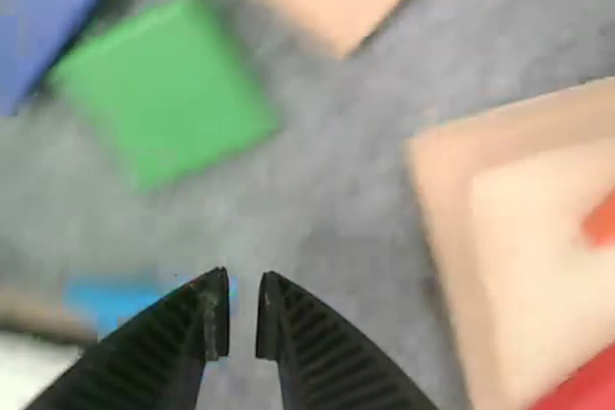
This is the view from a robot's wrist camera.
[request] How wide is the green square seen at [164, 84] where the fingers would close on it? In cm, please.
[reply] 3.6 cm
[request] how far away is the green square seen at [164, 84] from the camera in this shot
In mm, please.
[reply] 121 mm
